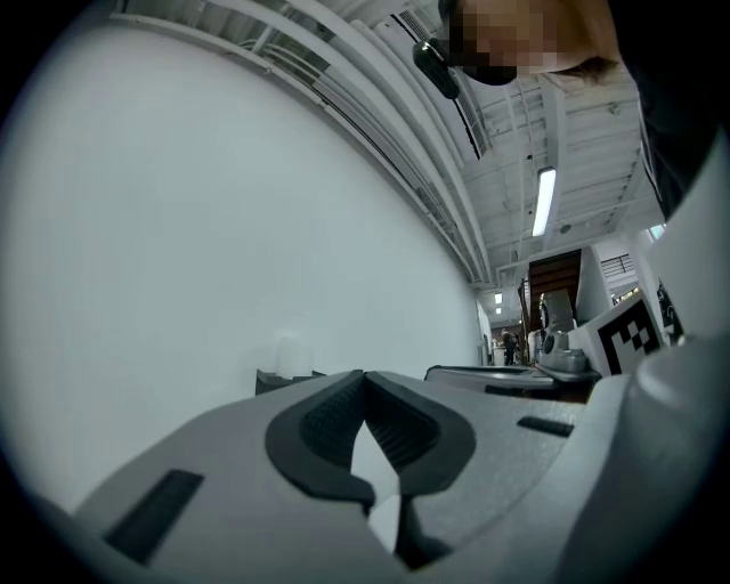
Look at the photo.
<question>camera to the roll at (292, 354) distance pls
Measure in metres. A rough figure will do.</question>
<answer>0.46m.</answer>
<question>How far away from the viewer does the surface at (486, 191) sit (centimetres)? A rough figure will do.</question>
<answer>172cm.</answer>
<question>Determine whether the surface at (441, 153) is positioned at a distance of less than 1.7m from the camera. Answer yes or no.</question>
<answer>Yes.</answer>
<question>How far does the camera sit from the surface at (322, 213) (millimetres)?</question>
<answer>678mm.</answer>
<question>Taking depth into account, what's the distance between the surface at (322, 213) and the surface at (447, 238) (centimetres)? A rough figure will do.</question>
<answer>185cm.</answer>
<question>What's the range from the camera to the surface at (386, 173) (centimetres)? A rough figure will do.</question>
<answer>133cm.</answer>
